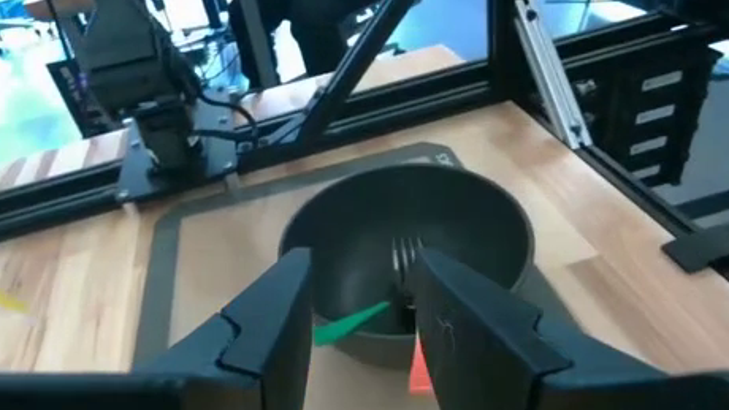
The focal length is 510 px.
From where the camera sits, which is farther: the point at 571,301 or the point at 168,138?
the point at 168,138

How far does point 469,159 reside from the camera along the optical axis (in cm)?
49.2

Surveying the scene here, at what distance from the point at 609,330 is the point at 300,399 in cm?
29.5

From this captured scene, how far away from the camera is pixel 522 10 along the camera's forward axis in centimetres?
49.6

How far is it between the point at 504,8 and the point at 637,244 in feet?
0.840

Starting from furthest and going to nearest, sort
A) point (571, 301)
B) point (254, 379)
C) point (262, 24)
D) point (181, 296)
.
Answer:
point (262, 24), point (181, 296), point (571, 301), point (254, 379)

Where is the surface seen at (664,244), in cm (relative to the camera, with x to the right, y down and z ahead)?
(20.7, 2.7, 37.5)

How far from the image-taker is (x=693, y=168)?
1723 millimetres

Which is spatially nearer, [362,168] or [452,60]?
[362,168]

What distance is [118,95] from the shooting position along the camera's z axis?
0.435 m

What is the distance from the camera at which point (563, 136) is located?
489 millimetres

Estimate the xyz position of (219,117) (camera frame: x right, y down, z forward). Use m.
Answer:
(-0.162, -0.097, 0.558)

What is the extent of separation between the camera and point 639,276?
0.362m

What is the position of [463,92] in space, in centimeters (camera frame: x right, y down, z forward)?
(10.6, -12.2, 56.1)

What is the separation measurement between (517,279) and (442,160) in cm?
22.8

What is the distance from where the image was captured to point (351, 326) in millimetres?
266

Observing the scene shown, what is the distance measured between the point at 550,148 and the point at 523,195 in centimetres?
7.4

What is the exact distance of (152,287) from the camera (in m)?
0.418

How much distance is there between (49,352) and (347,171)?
298mm

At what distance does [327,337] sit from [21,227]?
1.359ft

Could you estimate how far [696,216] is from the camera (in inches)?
61.42

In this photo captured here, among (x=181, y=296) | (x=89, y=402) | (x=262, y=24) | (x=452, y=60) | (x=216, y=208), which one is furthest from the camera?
(x=262, y=24)

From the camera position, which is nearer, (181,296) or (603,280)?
(603,280)
